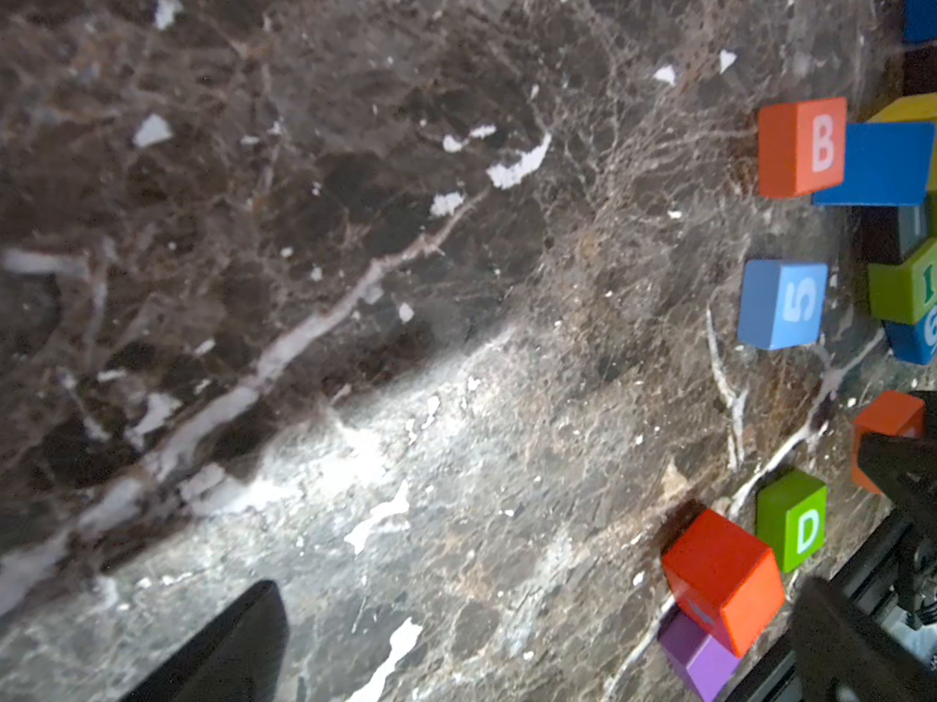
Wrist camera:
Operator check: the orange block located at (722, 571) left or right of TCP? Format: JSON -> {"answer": "right"}
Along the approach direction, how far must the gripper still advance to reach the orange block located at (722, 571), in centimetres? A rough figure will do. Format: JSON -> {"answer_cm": 6}
